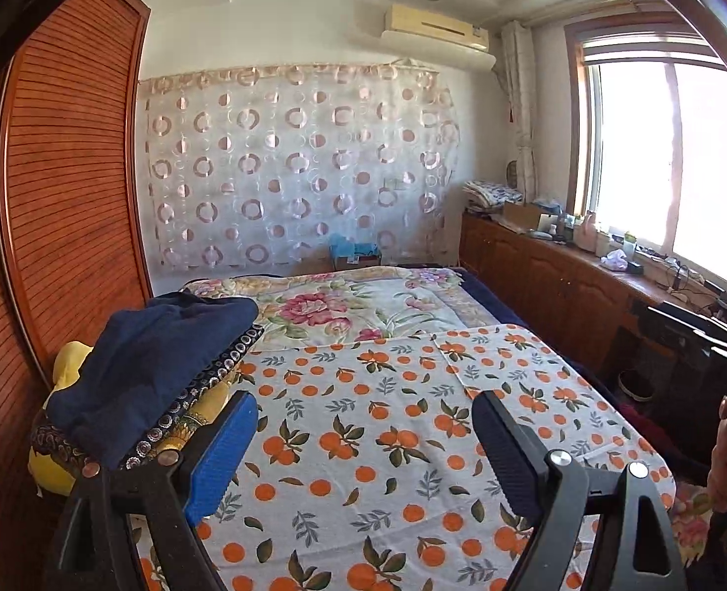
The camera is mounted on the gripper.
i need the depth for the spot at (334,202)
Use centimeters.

202.2 cm

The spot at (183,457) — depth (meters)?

0.067 m

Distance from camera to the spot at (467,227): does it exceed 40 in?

Yes

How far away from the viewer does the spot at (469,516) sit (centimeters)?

21.1 cm

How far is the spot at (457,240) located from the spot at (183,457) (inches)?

94.5 in

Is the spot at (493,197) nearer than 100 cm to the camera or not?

No

